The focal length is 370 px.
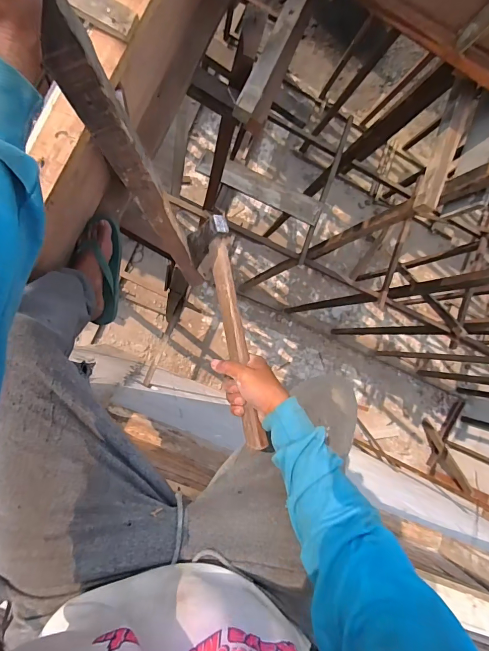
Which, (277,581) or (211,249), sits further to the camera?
(211,249)

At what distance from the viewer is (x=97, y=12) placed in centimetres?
53.2

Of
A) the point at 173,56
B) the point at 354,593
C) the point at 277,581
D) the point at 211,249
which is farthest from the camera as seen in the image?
the point at 173,56

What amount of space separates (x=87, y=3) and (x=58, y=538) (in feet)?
2.356

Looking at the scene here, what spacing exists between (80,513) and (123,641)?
15.7 cm

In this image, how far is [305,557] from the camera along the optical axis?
1.377ft

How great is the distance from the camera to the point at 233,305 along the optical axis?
52.2cm

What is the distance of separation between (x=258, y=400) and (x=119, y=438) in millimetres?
191

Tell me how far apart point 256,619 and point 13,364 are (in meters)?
0.359

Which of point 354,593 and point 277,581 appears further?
point 277,581

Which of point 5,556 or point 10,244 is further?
point 5,556

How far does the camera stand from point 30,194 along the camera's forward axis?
262 millimetres

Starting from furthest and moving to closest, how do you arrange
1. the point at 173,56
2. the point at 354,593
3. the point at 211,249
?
1. the point at 173,56
2. the point at 211,249
3. the point at 354,593

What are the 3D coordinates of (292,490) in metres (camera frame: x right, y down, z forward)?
(0.058, 0.199, 0.441)

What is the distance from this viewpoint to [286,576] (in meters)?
0.466

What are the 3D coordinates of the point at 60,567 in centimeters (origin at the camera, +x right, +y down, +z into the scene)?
(-20.5, 27.0, 39.9)

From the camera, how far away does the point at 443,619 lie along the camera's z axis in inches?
12.49

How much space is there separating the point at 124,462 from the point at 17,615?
0.640ft

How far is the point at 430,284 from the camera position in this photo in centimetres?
199.5

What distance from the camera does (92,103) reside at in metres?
0.334

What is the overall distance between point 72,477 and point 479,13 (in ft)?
4.382

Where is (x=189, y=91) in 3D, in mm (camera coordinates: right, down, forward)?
(-149, -634, 993)

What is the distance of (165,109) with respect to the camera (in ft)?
3.033
